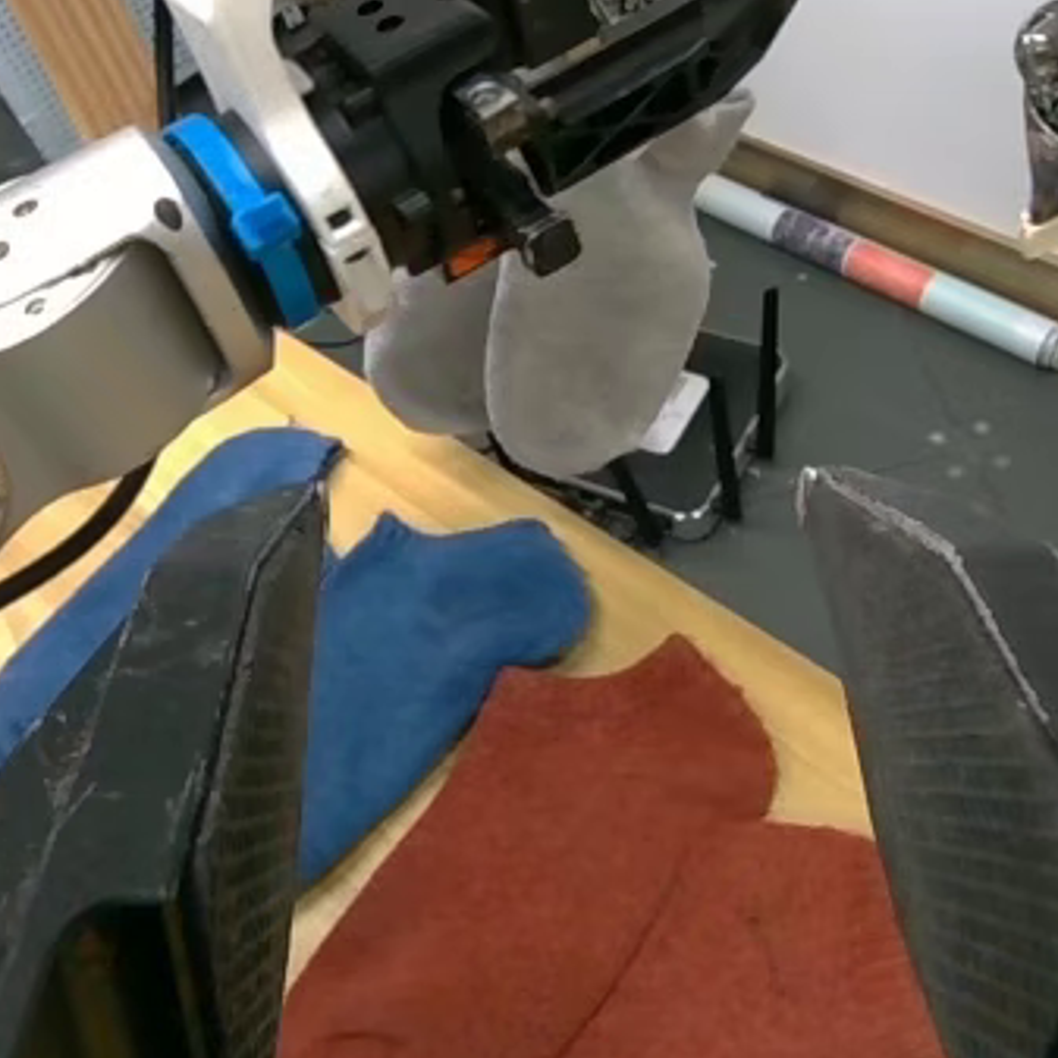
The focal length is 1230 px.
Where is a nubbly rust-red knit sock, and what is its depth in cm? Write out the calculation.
Position in the image: (481, 946)
Edges: (416, 827), (611, 990)
Apparent size = √((611 - 416)² + (990 - 827)²) = 254 px
Real size ≈ 7.4 cm
Depth = focal length · real size / apparent size = 1230 · 7.4 / 254 = 35.8 cm
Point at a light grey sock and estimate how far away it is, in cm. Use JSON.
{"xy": [588, 343], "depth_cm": 37.1}
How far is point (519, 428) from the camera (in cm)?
38.4
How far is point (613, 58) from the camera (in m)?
0.26
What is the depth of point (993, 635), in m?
0.07
